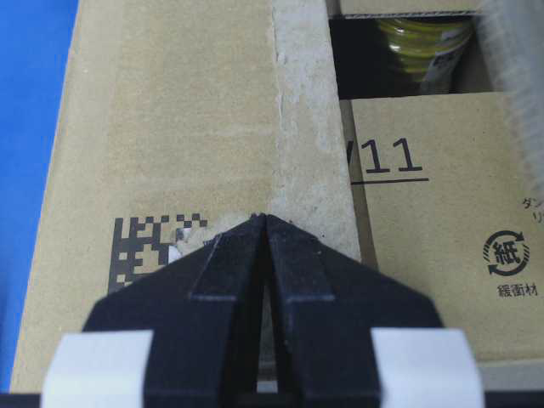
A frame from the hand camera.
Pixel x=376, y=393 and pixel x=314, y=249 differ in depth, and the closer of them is pixel x=376, y=393.
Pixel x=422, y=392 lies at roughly 6.7 cm from the camera.
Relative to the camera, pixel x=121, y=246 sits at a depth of 17.1 cm.
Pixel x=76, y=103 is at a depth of 18.2 cm.
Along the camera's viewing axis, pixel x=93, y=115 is 17.9 cm out.
